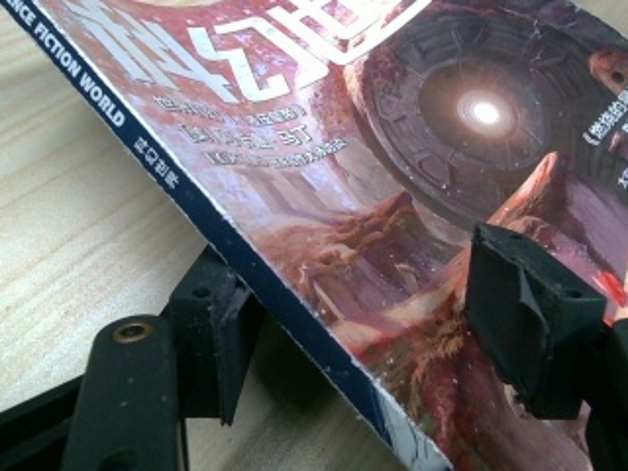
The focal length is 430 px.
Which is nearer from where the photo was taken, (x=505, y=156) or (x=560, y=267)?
(x=560, y=267)

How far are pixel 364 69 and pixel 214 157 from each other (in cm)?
7.5

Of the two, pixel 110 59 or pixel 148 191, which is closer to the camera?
pixel 110 59

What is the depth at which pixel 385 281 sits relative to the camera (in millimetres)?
93

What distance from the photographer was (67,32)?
87 mm

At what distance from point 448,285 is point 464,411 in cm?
2.8

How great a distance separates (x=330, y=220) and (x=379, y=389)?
0.039 meters

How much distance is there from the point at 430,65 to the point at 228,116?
0.089 meters

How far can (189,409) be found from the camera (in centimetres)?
7.1

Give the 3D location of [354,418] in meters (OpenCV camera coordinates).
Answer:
(0.009, 0.041, 0.095)

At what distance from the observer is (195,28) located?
4.61 inches

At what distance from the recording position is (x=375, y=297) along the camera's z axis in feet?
0.291

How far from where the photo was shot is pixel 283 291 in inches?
3.02

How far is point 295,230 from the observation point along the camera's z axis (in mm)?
87

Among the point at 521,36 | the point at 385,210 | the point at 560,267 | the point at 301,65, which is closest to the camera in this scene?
the point at 560,267

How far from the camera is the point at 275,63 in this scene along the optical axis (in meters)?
0.123

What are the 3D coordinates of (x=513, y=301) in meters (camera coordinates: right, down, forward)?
(0.036, 0.012, 0.076)

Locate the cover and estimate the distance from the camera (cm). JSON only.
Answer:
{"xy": [358, 148], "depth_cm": 11.6}
